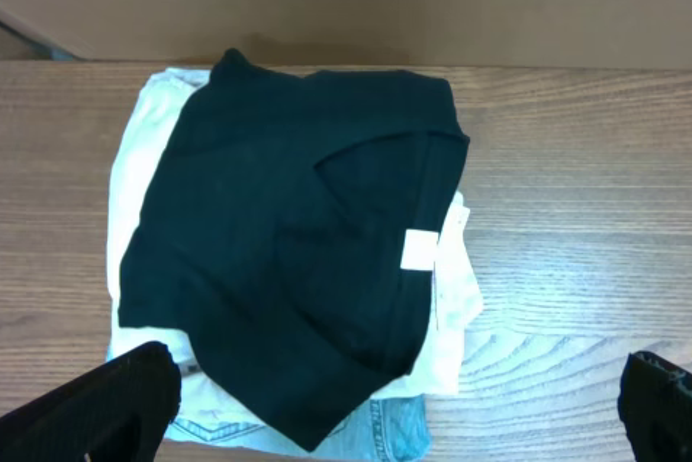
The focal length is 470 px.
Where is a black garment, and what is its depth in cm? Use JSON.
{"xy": [312, 163], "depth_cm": 32.3}
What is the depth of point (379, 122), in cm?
33.1
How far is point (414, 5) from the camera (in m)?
0.361
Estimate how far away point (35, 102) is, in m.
0.475
